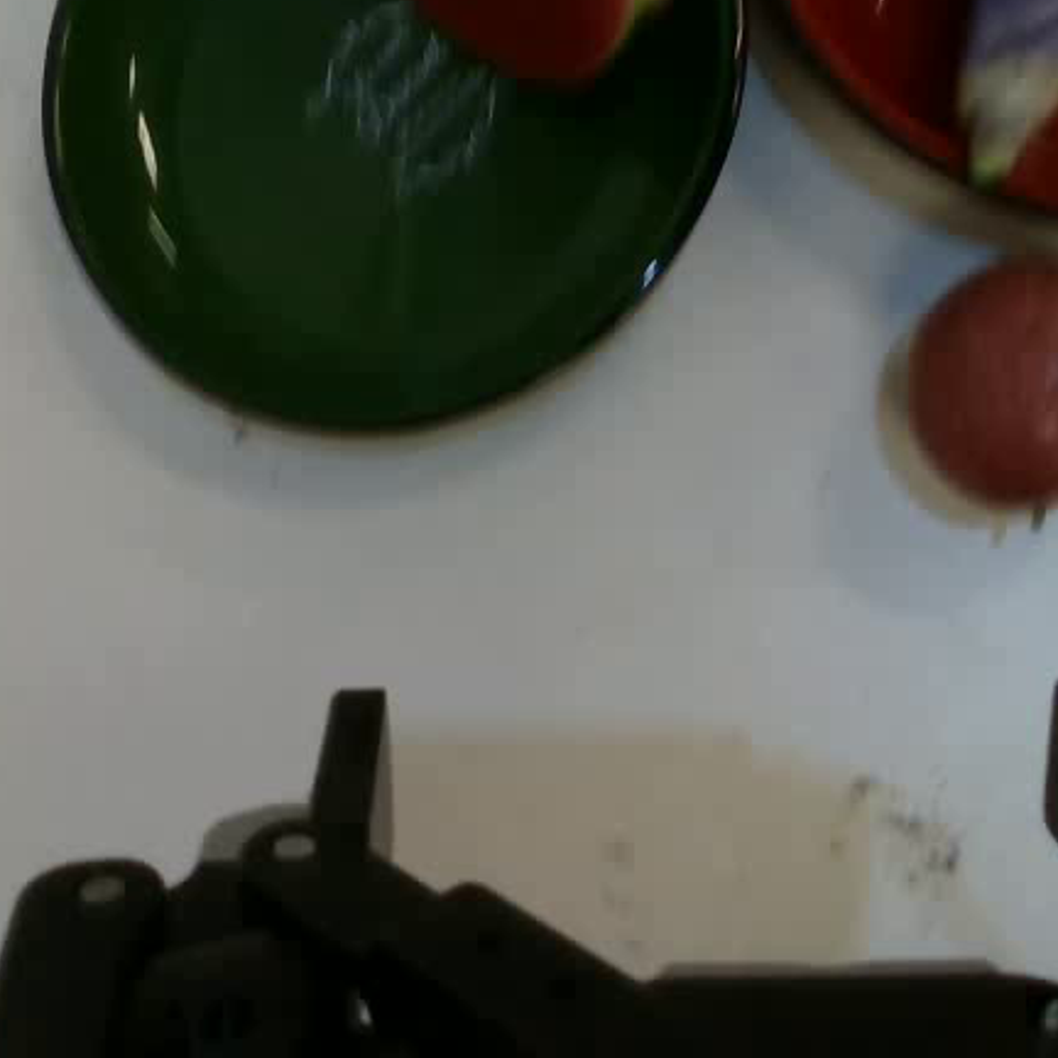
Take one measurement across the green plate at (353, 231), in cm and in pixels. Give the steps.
Real span ≈ 21.6 cm
Edge pixels: (47, 155), (723, 155)
Span in pixels = 723 - 47 = 676 px
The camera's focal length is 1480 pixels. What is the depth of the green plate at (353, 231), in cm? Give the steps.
Depth = focal length × real span / span in pixels = 1480 × 21.6 / 676 = 47.3 cm
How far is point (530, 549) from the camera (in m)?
0.459
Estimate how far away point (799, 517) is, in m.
0.439
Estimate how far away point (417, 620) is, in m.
0.465
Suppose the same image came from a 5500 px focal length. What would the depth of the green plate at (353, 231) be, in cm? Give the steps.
Depth = focal length × real span / span in pixels = 5500 × 21.6 / 676 = 175.7 cm
